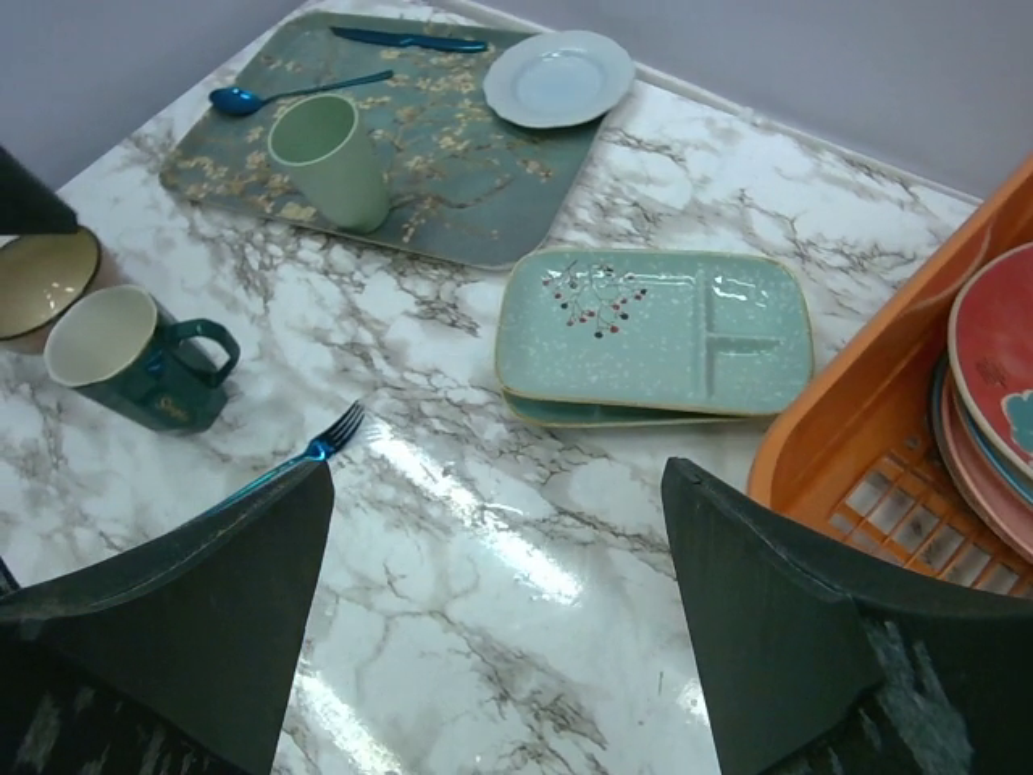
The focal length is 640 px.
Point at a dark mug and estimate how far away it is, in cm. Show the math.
Position in the image: (120, 351)
Endpoints: (118, 410), (164, 311)
Apparent size = √((164 − 118)² + (410 − 311)²) = 109 px
True size ≈ 7.9 cm
Depth = focal length × true size ÷ apparent size = 640 × 7.9 ÷ 109 = 46.4 cm
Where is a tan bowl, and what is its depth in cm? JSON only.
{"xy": [49, 270], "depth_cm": 58.7}
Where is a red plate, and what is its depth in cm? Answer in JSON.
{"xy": [991, 315], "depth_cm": 36.0}
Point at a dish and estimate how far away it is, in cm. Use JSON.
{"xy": [536, 412], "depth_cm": 44.4}
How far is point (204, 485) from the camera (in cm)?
49.8
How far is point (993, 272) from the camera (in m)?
0.371
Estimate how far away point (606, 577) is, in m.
0.413
